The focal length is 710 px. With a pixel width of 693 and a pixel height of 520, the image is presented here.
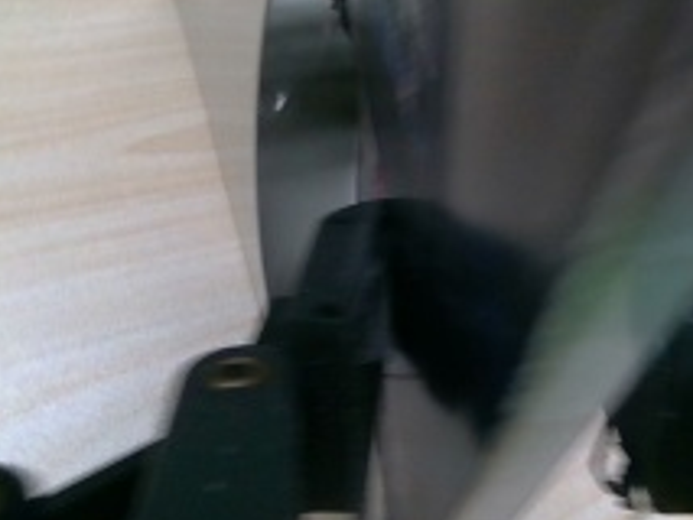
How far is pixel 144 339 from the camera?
0.511 feet

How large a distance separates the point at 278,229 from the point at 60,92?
0.070 m

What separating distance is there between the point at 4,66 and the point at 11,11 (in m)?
0.023

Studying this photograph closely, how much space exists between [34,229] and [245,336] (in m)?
0.054

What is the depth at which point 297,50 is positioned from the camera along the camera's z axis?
21.4cm

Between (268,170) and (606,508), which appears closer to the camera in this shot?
(606,508)

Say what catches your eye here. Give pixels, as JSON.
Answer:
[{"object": "book", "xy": [551, 82]}]

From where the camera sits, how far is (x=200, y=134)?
0.624 feet

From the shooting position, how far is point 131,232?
0.170 meters

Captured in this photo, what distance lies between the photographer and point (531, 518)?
146 millimetres

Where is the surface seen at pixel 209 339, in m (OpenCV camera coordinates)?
(-0.029, 0.017, 0.158)

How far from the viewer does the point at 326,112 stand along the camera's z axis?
0.201m

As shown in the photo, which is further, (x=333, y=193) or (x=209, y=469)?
(x=333, y=193)

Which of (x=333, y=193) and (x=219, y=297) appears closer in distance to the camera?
(x=219, y=297)

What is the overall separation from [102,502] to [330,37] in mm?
177

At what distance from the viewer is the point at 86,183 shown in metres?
0.176

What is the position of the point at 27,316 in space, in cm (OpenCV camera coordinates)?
(-6.5, 1.2, 15.5)

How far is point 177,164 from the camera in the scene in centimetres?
18.3
